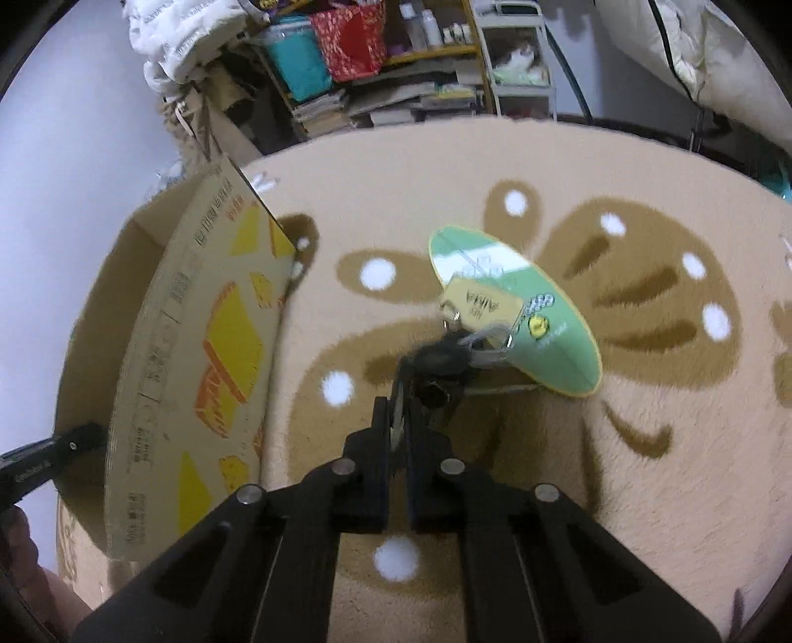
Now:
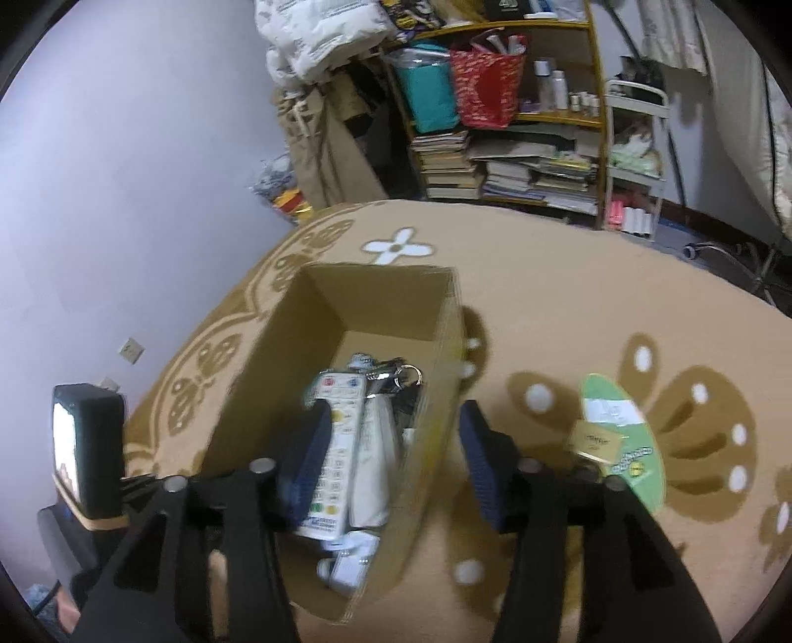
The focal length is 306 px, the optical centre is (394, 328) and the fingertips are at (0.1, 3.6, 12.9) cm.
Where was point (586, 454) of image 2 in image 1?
[467, 323]
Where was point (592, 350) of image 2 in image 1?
[443, 211]
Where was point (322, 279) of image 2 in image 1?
[146, 221]
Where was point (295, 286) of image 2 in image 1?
[123, 236]
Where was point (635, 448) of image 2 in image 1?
[528, 300]
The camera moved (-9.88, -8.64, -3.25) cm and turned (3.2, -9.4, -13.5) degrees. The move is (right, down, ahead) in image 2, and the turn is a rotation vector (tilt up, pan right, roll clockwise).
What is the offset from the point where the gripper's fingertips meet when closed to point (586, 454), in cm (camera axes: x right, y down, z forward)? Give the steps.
Same point in image 1: (467, 323)
Lens distortion: too large to triangulate
Depth ≈ 19.4 cm
Right of the camera ≈ 15.4 cm
Down from the camera ≈ 10.1 cm
Offset = (right, down, depth) - fingertips = (15.4, 10.1, 19.4) - (0.1, 3.6, 12.9) = (15.3, 6.5, 6.5) cm
Is that point where the fingertips would close? no
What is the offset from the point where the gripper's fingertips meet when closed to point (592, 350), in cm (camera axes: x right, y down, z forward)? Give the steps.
Same point in image 1: (443, 211)
Lens distortion: too large to triangulate
Depth ≈ 25.0 cm
Right of the camera ≈ 19.2 cm
Down from the camera ≈ 2.2 cm
Offset = (right, down, depth) - fingertips = (19.2, 2.2, 25.0) - (0.1, 3.6, 12.9) = (19.1, -1.4, 12.1) cm
Is that point where the fingertips would close? no
